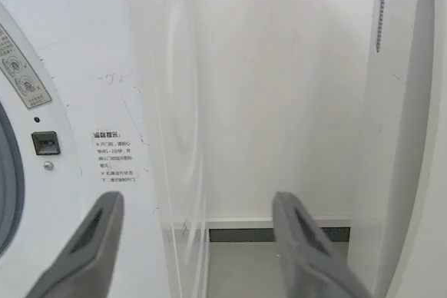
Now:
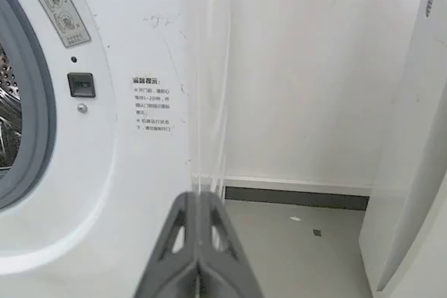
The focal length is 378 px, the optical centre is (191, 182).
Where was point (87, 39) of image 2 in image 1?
[48, 100]
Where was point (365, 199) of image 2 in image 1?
[346, 230]
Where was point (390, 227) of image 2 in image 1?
[372, 256]
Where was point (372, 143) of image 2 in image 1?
[347, 174]
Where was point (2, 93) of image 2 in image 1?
out of view
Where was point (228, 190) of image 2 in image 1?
[212, 232]
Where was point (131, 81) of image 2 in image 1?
[92, 136]
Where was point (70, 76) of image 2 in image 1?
[34, 135]
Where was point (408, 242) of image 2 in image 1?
[392, 270]
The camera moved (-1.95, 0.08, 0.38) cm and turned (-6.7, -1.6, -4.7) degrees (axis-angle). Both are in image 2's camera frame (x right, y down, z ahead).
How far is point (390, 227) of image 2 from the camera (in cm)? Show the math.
Match in image 1: (372, 256)
Lens distortion: small
Corrected for the turn = (372, 256) rotated by (6.7, 1.6, 4.7) degrees = (377, 227)
Parallax in x = 377 - 390 = -13 px
Pixels from centre = 377 - 191 = 186 px
Depth = (focal length · move right - pixels from centre · move ahead) / parallax = (378 · (-1.95) - 186 · 0.38) / (-13) = (-737.1 - 70.68) / (-13) = -807.78 / (-13) = 62.1 cm
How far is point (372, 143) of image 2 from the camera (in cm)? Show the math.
Match in image 1: (347, 174)
Lens distortion: small
Corrected for the turn = (347, 174) rotated by (6.7, 1.6, 4.7) degrees = (363, 143)
Parallax in x = 363 - 372 = -9 px, too small to triangulate
Depth ≈ 83.5 cm
